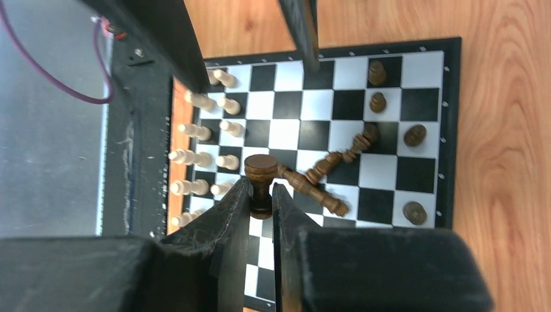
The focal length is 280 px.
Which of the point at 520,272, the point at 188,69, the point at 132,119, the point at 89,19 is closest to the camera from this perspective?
the point at 188,69

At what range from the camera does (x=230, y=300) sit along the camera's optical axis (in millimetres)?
82

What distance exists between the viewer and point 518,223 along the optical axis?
229mm

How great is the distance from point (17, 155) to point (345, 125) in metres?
0.589

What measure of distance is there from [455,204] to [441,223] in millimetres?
27

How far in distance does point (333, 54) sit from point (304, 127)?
0.080m

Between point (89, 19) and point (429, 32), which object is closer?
point (429, 32)

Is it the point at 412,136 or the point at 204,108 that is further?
the point at 204,108

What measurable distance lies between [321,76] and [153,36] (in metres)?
0.201

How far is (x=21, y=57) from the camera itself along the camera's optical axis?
0.533m

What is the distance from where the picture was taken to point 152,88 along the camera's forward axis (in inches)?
15.69

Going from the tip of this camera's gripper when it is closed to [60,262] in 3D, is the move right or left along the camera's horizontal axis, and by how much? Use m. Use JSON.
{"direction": "left", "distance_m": 0.019}

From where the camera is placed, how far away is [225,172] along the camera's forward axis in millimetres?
321

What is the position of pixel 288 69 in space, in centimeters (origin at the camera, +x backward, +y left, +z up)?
(-30.3, -1.7, 9.2)

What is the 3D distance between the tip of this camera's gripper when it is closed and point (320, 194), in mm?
127

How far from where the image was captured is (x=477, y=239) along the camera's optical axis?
239 millimetres

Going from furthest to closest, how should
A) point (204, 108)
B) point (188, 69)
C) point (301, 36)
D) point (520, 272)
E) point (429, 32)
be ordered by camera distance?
point (204, 108) → point (429, 32) → point (520, 272) → point (188, 69) → point (301, 36)

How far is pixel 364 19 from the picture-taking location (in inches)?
11.52

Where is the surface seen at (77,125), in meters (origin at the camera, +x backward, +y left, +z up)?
(-0.453, 0.320, 0.048)

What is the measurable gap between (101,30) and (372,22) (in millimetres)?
421

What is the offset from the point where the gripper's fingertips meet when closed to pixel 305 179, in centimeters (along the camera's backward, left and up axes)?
(-12.2, -3.7, -0.6)

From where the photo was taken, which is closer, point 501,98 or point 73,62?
point 501,98

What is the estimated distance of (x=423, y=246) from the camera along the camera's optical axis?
3.3 cm

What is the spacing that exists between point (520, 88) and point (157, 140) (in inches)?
15.90

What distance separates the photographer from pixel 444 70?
0.246 meters

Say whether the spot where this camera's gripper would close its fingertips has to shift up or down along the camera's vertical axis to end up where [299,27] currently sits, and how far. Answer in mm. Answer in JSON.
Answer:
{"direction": "up", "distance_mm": 67}

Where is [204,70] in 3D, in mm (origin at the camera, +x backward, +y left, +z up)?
(-149, 36, 45)
